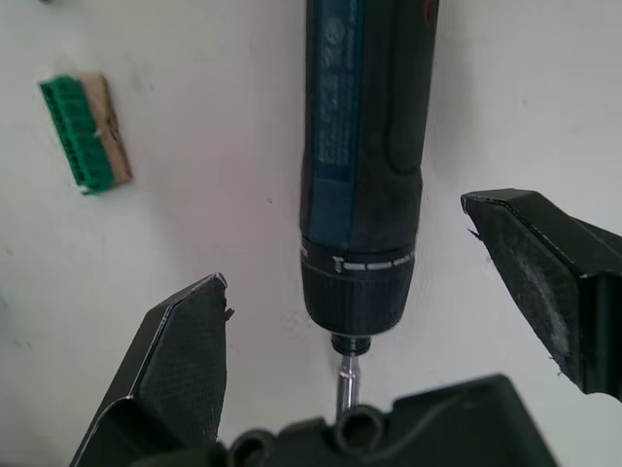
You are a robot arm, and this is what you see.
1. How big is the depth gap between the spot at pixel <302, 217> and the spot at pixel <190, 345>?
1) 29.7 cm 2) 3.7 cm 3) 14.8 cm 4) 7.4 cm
2
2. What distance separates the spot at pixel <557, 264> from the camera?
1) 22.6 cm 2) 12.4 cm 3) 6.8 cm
3
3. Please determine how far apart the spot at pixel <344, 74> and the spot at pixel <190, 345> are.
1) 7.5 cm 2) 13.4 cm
1
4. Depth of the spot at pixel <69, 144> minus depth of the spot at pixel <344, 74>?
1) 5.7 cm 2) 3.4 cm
1
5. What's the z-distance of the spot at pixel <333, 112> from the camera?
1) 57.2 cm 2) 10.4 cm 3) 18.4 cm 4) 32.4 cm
2
